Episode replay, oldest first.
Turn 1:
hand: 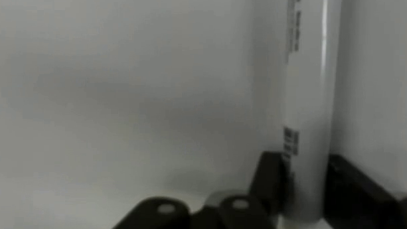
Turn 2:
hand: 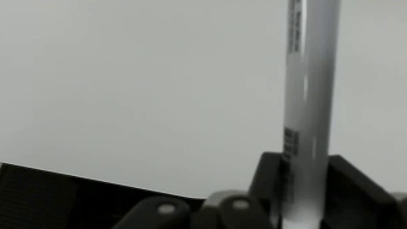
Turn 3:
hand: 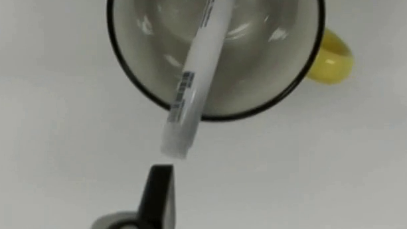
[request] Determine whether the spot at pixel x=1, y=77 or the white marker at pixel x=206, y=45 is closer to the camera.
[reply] The white marker at pixel x=206, y=45.
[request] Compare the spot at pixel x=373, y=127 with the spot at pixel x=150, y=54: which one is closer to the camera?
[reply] The spot at pixel x=150, y=54.
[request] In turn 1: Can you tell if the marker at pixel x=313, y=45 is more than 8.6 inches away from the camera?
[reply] No.
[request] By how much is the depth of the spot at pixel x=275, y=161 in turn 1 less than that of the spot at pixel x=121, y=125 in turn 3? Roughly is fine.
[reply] 7 inches.
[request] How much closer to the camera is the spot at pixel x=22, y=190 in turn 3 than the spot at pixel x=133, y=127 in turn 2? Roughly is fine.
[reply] 7 inches.
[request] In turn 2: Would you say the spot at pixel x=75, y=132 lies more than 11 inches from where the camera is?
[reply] Yes.
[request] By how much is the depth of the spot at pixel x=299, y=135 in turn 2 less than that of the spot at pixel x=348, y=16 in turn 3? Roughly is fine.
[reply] 6 inches.
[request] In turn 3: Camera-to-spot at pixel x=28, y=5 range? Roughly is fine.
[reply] 12 inches.
